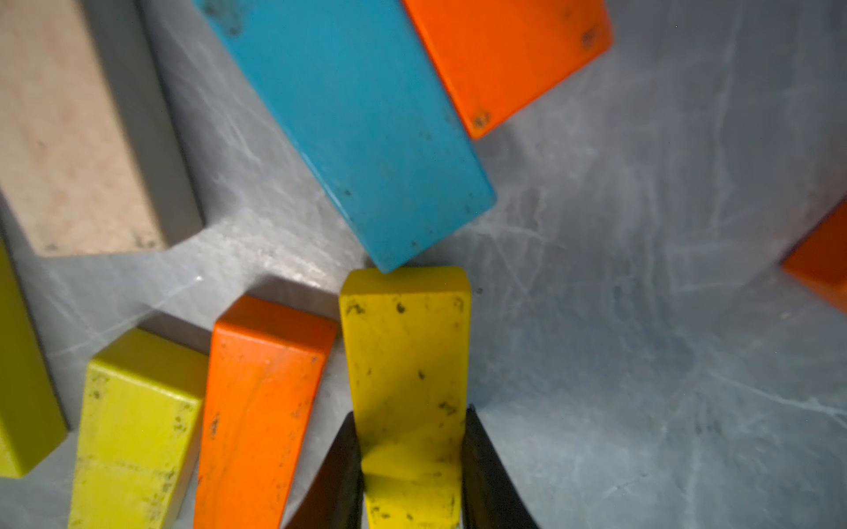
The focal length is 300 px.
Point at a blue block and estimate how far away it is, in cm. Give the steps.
Location: (333, 61)
Edge pixels: (290, 139), (423, 48)
Size in the image = sqrt((423 - 290)^2 + (139 - 48)^2) = 161 px
Physical size: about 3.0 cm
Distance = focal length * physical size / size in the image = 300 * 3.0 / 161 = 5.6 cm
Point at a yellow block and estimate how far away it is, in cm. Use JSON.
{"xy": [407, 309], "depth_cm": 6.8}
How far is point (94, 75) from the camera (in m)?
0.056
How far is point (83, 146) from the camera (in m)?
0.061
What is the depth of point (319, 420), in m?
0.107
